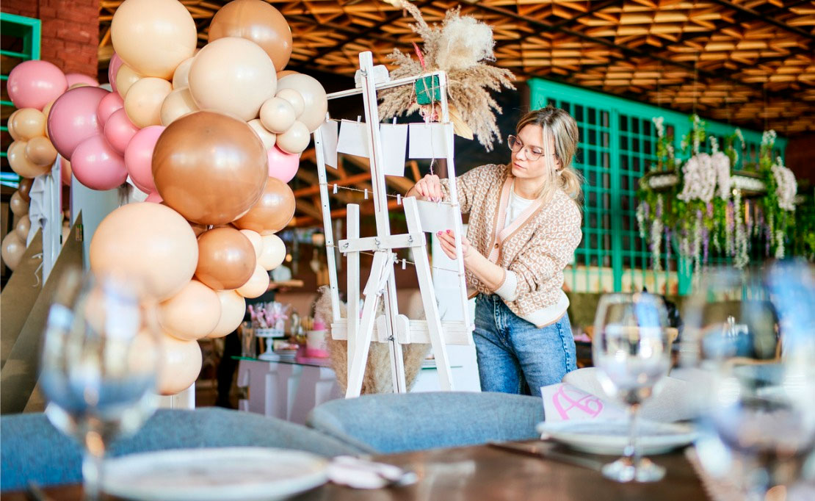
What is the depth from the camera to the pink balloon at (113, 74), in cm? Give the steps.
Edge pixels: (118, 56), (112, 90)
Real size across the line of sight ≈ 13.3 cm
Size in the image = sqrt((118 - 112)^2 + (90 - 56)^2) = 35 px
Focal length ≈ 730 px
Depth = focal length * real size / size in the image = 730 * 13.3 / 35 = 277.4 cm
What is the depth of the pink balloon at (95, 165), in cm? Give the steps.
Edge pixels: (78, 144), (117, 188)
Real size across the line of sight ≈ 20.8 cm
Size in the image = sqrt((117 - 78)^2 + (188 - 144)^2) = 59 px
Depth = focal length * real size / size in the image = 730 * 20.8 / 59 = 257.4 cm
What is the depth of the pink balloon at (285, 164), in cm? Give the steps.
Edge pixels: (275, 145), (275, 178)
Real size across the line of sight ≈ 11.3 cm
Size in the image = 178 - 145 = 33 px
Depth = focal length * real size / size in the image = 730 * 11.3 / 33 = 250.0 cm
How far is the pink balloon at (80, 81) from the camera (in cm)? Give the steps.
Edge pixels: (66, 81), (97, 80)
Real size across the line of sight ≈ 15.1 cm
Size in the image = sqrt((97 - 66)^2 + (81 - 80)^2) = 31 px
Depth = focal length * real size / size in the image = 730 * 15.1 / 31 = 355.6 cm
